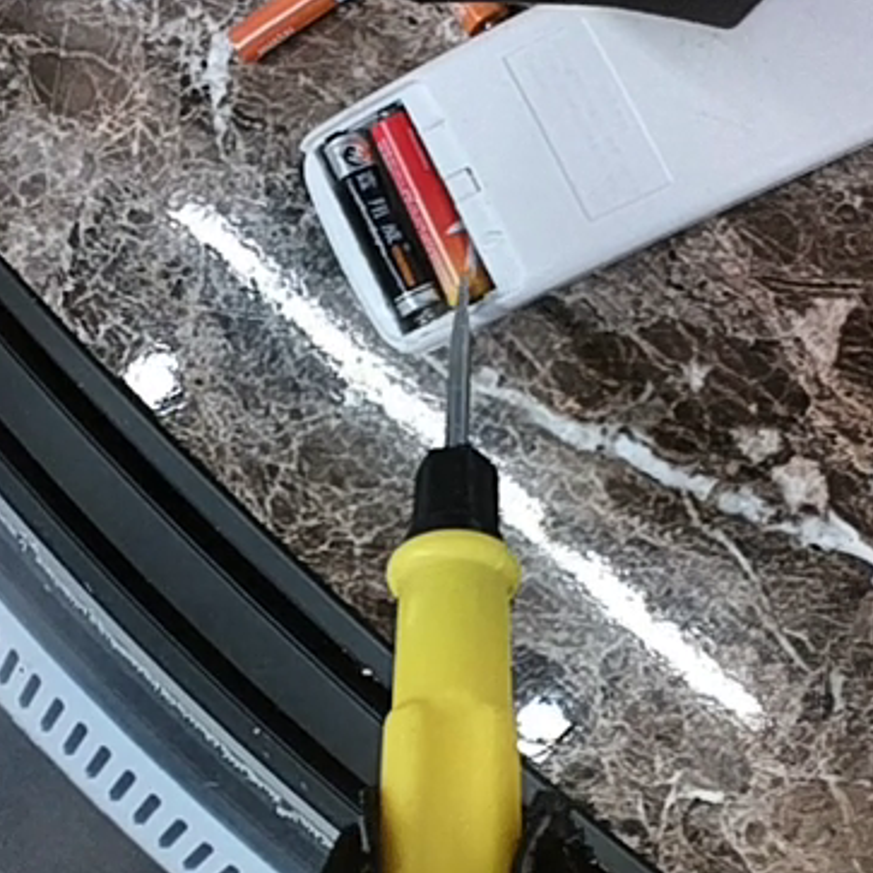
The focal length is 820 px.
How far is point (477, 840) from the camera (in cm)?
8.2
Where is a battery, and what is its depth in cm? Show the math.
Position in the image: (381, 224)
Opposite edges: (339, 134), (425, 320)
Span in the image = sqrt((425 - 339)^2 + (320 - 134)^2) = 205 px
Actual span ≈ 4.4 cm
Depth = focal length * actual span / span in the image = 820 * 4.4 / 205 = 17.6 cm
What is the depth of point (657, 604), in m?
0.183
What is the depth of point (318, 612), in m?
0.205
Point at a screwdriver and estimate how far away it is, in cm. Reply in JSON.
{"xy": [450, 790], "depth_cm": 8.6}
